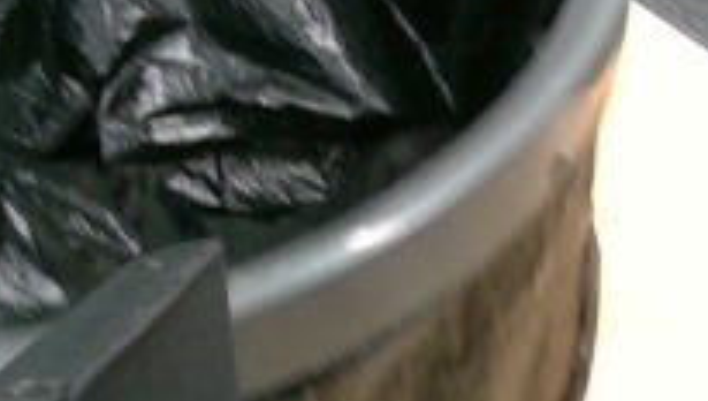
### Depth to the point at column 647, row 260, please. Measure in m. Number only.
0.426

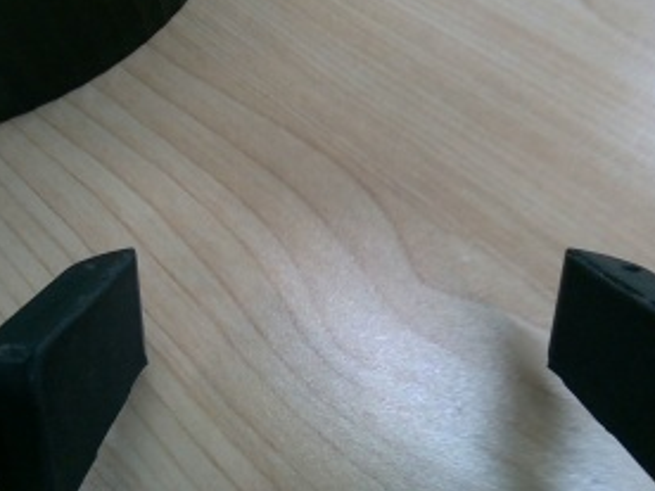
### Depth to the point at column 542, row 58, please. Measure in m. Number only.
0.154

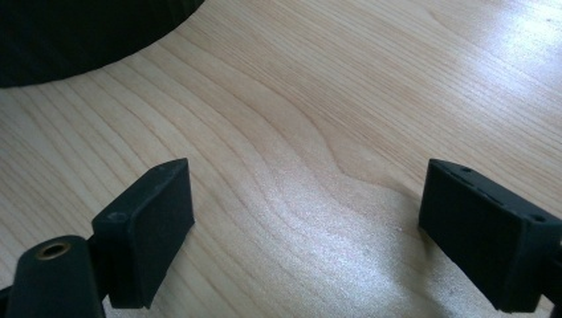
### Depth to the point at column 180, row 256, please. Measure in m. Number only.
0.097

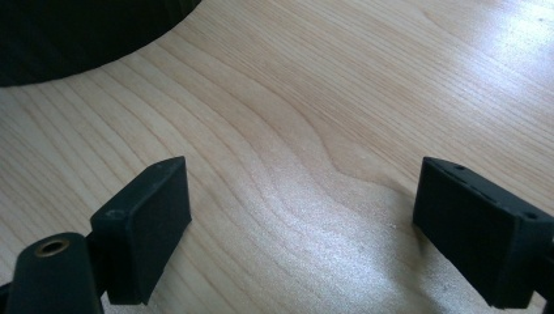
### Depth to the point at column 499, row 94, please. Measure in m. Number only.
0.128

